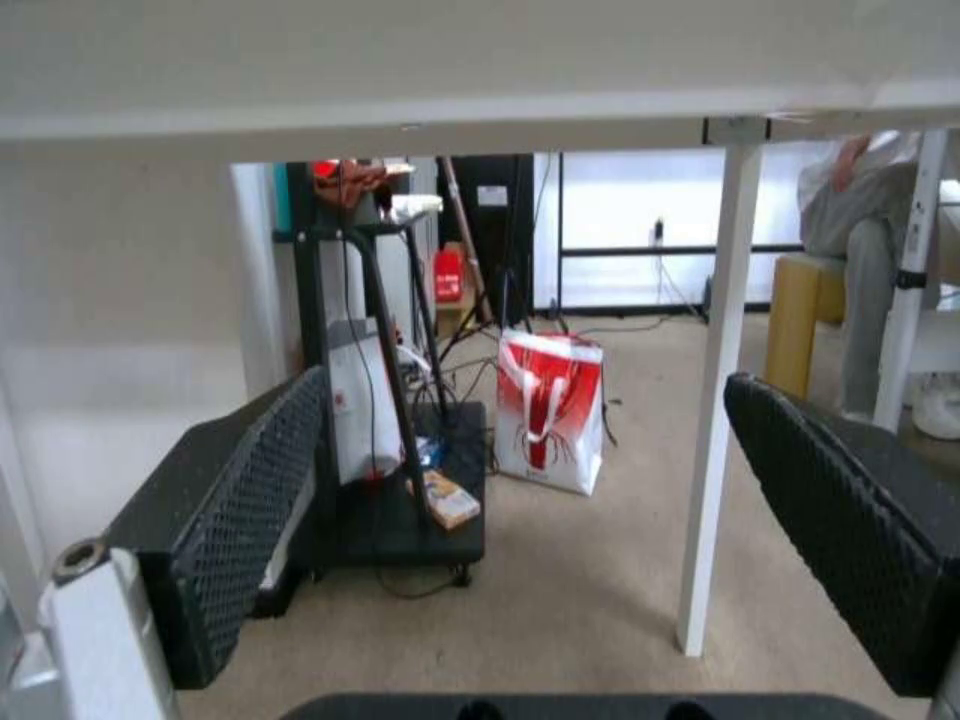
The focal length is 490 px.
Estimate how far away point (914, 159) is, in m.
1.38
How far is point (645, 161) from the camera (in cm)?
273.4
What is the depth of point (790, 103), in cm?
23.2
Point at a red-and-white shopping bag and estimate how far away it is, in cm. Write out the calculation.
Pixel: (548, 373)
Edge pixels: (497, 410), (601, 414)
Size in pixels = √((601 - 497)² + (414 - 410)²) = 104 px
Real size ≈ 28.6 cm
Distance = focal length · real size / size in pixels = 490 · 28.6 / 104 = 134.8 cm
